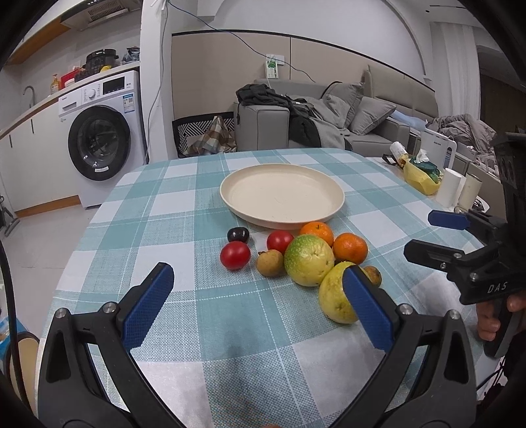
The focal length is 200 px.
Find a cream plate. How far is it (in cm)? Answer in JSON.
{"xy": [269, 195], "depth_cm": 33.5}
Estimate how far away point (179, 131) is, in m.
1.48
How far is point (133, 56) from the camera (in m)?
0.79
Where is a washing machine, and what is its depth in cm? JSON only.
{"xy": [101, 113], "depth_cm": 81.1}
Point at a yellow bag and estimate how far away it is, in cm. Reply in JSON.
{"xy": [415, 177], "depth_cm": 54.6}
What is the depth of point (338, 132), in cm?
110.5
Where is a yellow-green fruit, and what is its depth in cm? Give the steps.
Pixel: (309, 257)
Endpoints: (292, 279), (323, 240)
Apparent span = sqrt((323 - 292)^2 + (279 - 240)^2) = 50 px
True span: about 4.5 cm
Depth = focal length * true span / apparent span = 200 * 4.5 / 50 = 18.0 cm
